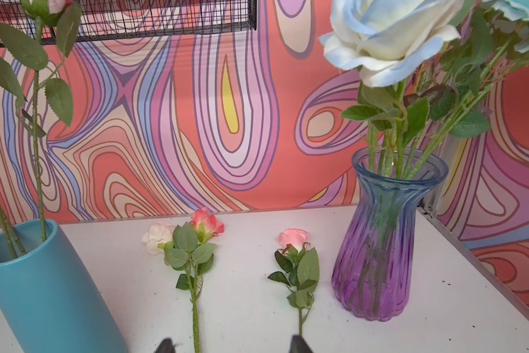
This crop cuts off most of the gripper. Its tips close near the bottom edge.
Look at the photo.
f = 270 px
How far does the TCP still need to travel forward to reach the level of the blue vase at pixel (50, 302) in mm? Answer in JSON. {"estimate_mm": 138}
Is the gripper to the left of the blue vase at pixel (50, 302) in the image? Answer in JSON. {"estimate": false}
